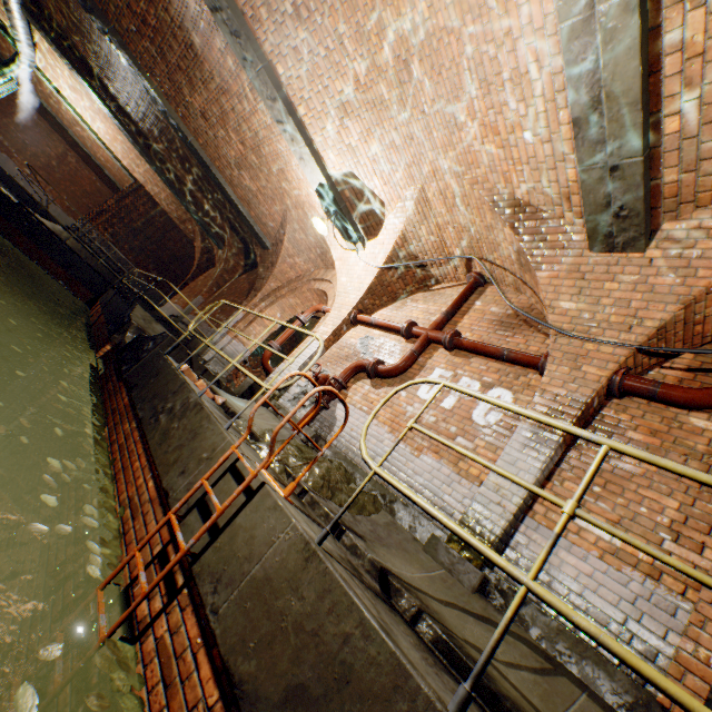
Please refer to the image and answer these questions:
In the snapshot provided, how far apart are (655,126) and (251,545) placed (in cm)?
476

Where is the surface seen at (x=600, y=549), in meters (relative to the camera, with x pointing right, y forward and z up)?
(2.21, 3.22, -1.75)

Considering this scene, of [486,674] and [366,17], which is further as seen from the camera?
[366,17]

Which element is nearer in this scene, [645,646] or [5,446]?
[645,646]

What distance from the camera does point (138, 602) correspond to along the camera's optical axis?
2.21 m

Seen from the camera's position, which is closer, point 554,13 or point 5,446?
point 554,13

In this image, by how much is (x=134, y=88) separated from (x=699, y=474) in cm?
1496

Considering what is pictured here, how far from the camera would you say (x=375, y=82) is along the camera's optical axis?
202 inches

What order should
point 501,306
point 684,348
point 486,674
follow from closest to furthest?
1. point 486,674
2. point 684,348
3. point 501,306

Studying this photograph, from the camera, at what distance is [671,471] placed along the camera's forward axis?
4.93 feet

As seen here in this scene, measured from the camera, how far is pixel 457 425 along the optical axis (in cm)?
485

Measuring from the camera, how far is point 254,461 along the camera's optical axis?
10.0ft

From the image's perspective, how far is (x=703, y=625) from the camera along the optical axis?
252 cm

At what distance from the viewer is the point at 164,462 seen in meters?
3.42

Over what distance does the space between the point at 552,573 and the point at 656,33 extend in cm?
458

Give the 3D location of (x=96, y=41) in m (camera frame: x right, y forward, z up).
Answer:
(-7.38, 10.12, 8.93)

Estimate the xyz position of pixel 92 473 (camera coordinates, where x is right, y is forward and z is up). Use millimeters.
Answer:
(-3075, 4160, -1372)

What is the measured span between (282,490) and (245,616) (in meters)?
0.93

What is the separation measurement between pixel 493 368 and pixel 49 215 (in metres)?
29.3

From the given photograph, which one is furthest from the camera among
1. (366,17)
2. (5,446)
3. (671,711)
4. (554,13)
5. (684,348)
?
(5,446)

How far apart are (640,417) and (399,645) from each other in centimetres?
366

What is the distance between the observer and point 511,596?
10.6 ft

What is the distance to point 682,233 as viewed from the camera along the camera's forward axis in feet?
11.9
